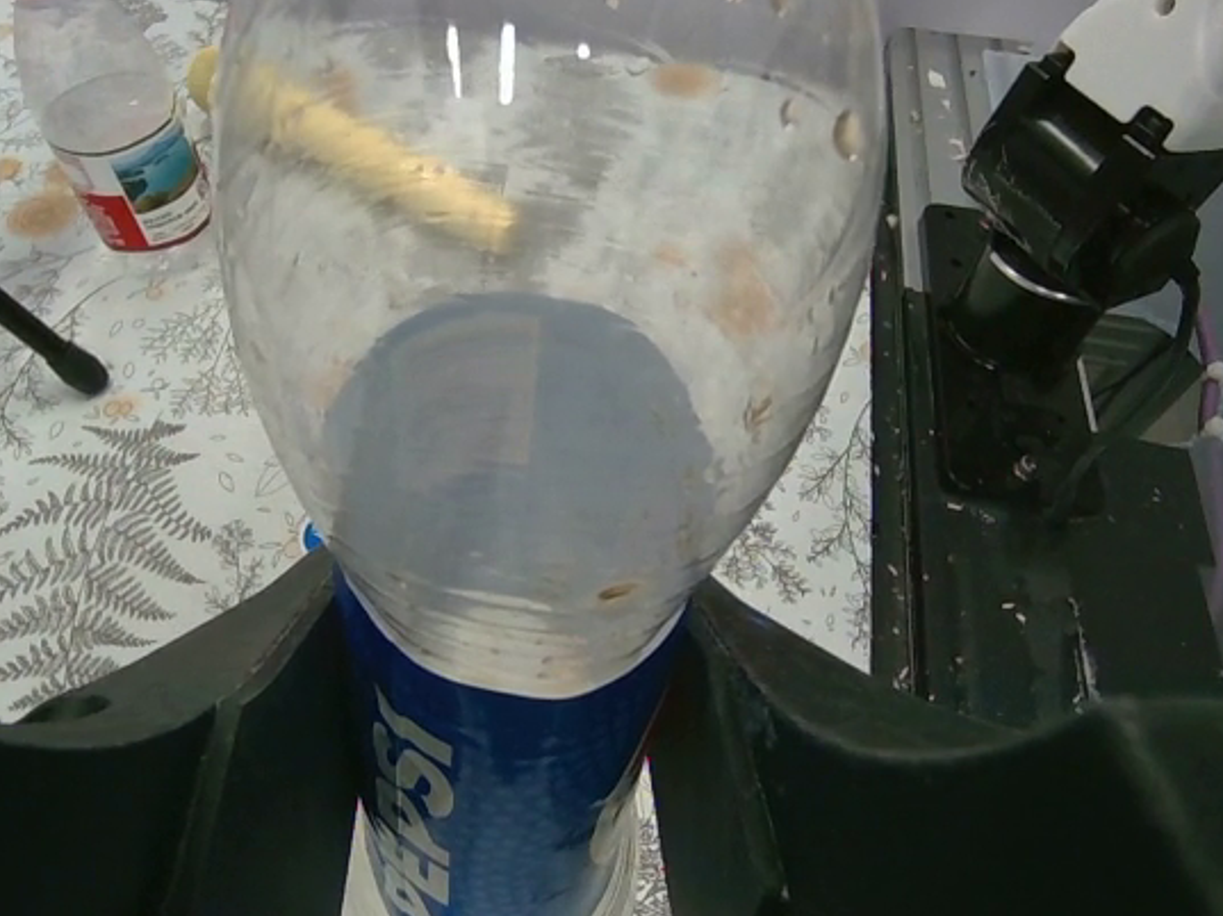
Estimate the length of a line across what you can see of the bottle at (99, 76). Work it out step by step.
True span: about 6.0 cm
Opposite edges: (34, 113), (151, 47)
Span in pixels = sqrt((151 - 34)^2 + (113 - 47)^2) = 134 px
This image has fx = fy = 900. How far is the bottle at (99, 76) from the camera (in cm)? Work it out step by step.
Distance from the camera = focal length * true span / span in pixels = 900 * 6.0 / 134 = 40.3 cm
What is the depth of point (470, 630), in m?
0.08
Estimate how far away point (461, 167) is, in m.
0.07
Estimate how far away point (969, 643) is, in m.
0.37
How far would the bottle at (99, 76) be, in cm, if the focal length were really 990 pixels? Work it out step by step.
Distance from the camera = focal length * true span / span in pixels = 990 * 6.0 / 134 = 44.3 cm
